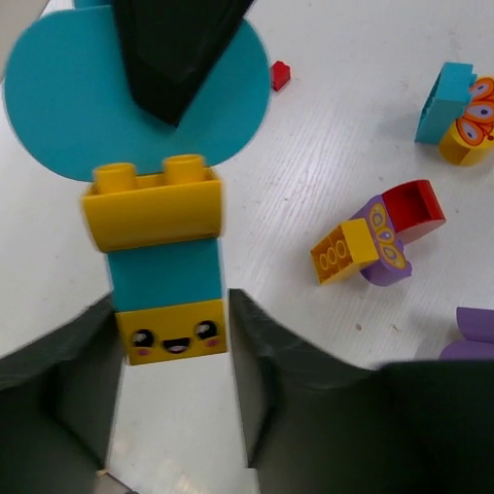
How long does the yellow face brick near x=186, y=329 measure from end to end, in mm?
30 millimeters
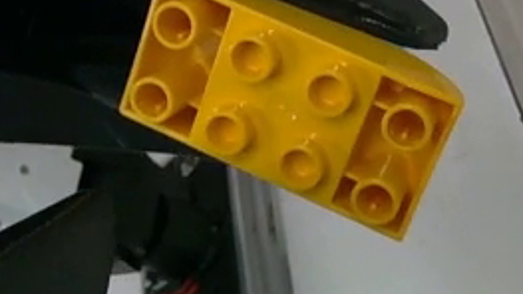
How long does the yellow brick near x=305, y=102 measure from end to end, in mm?
63 millimeters
